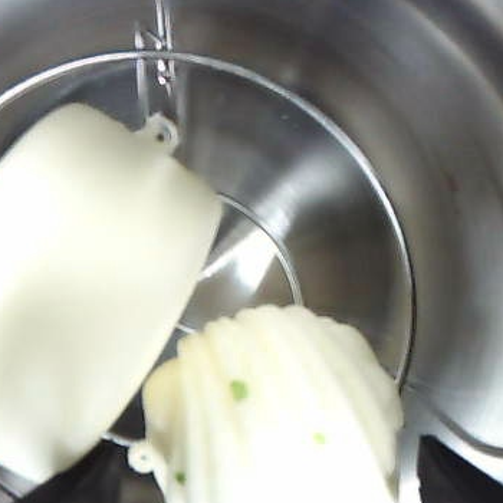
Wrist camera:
move to the swirled bun located at [279, 450] in tool frame: 0.1 centimeters right; 0.7 centimeters up; 0.7 centimeters back
the smooth cream bun located at [48, 328] from fingertips, gripper axes: 3.5 centimeters left; 3.3 centimeters up; 1.3 centimeters back
